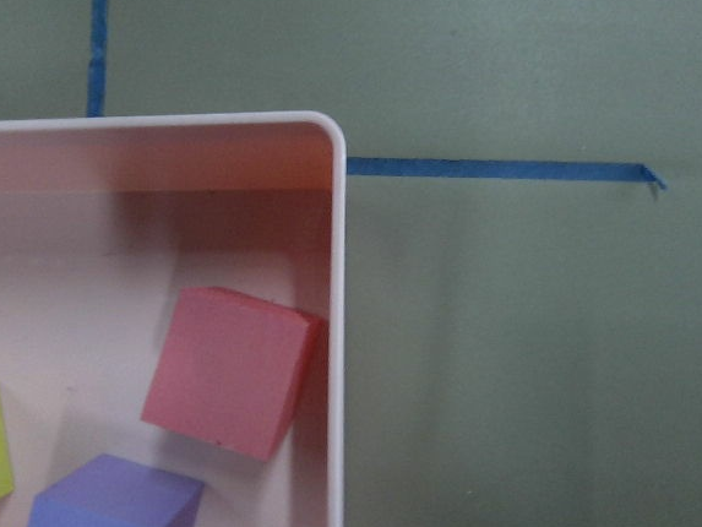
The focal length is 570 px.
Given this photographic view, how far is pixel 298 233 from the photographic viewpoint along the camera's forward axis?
0.315 meters

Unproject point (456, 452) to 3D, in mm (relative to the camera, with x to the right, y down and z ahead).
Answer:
(57, 103, 307)

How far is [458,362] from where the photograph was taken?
1.012 feet

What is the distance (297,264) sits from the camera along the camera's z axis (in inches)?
12.40

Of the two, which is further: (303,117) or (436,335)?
(436,335)

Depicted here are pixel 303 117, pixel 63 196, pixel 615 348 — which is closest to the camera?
pixel 303 117

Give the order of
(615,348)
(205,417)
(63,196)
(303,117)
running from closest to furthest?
1. (303,117)
2. (205,417)
3. (615,348)
4. (63,196)

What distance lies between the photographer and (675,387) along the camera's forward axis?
0.299 metres

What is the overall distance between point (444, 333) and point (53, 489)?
20.7cm

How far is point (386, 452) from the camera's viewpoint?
12.17 inches

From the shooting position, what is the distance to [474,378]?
307mm

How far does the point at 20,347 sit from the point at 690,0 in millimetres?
421

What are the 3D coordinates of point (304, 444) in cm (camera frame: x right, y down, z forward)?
(-2.5, 9.9, 31.1)

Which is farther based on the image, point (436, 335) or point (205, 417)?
point (436, 335)

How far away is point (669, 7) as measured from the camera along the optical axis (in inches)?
12.07

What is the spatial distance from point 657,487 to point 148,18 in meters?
0.384

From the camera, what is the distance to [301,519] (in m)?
0.309

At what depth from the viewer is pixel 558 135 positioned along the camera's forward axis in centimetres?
30.9

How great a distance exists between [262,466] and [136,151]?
17.8cm

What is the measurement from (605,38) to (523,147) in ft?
0.247

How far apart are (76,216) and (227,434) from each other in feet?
0.527

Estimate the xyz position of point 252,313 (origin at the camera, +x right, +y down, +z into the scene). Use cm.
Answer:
(-4.4, 2.2, 25.7)

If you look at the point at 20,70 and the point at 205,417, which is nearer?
the point at 205,417
